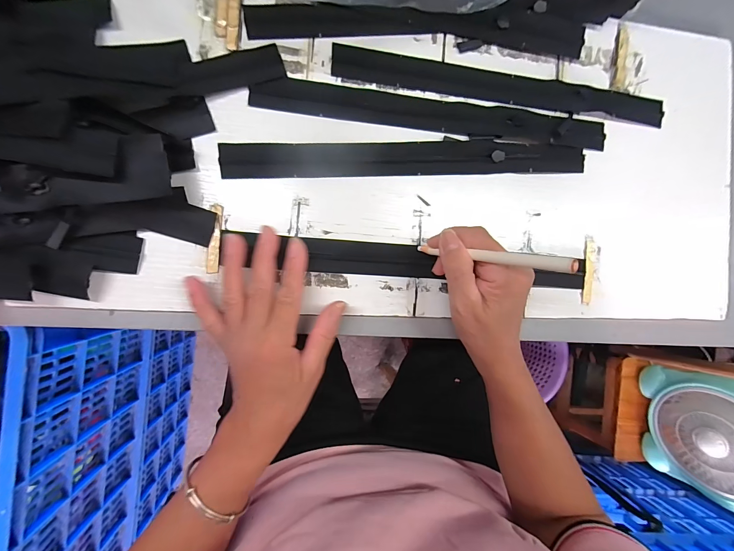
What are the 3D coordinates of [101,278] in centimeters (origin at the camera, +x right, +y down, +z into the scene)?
(-21.7, 0.3, 26.8)

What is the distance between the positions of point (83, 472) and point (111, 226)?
0.527 metres

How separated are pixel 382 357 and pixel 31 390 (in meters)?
0.803

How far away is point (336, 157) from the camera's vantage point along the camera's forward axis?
0.300 m

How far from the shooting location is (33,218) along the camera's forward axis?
241 mm

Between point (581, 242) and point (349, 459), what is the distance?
338mm

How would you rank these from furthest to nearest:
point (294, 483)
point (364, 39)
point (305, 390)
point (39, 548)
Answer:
1. point (39, 548)
2. point (294, 483)
3. point (364, 39)
4. point (305, 390)

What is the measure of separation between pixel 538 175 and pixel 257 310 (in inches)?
11.57

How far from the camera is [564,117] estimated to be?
0.329 m

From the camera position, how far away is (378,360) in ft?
3.435

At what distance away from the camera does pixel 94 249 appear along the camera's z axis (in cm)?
26.0

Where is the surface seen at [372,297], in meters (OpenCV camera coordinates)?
(0.005, 0.021, 0.302)

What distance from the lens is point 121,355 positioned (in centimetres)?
60.9

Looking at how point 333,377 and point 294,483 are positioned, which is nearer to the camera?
point 294,483

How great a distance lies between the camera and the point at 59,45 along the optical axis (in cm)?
25.3

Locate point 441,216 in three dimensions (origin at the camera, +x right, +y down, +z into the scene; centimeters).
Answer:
(7.2, -5.6, 31.2)

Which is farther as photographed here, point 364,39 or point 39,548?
point 39,548

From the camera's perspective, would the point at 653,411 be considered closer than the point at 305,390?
No

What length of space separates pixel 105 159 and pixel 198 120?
0.078m

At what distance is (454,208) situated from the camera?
31.3 cm

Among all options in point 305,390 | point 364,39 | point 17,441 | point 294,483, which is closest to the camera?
point 305,390

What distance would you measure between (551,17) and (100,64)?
40.2 centimetres

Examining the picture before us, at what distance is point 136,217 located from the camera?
268 mm
